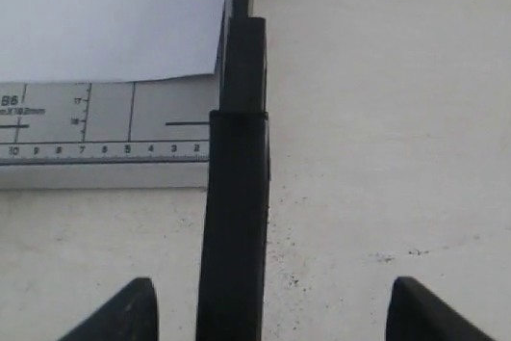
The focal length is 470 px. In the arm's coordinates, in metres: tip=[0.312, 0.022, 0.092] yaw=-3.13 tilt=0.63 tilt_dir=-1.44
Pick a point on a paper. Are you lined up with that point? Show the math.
Paper: pixel (40, 26)
Where the gripper would land, going straight down: (289, 313)
Error right in the image ≈ -0.116 m
Error up in the image ≈ 0.130 m
Image right, in the arm's axes = (cos(yaw), sin(yaw)) = (cos(-3.13), sin(-3.13)) = (-1.000, -0.012)
Image up, in the arm's axes = (-sin(yaw), cos(yaw)) = (0.012, -1.000)
Move = error right · image right + error up · image up = -0.116 · (-1.000, -0.012) + 0.130 · (0.012, -1.000) = (0.118, -0.129) m
New position = tip + move = (0.312, 0.022) + (0.118, -0.129) = (0.430, -0.107) m
Distance to move = √(0.118² + (-0.129)²) = 0.175 m
Lined up (within 0.02 m)? 0.175 ≥ 0.02, so no
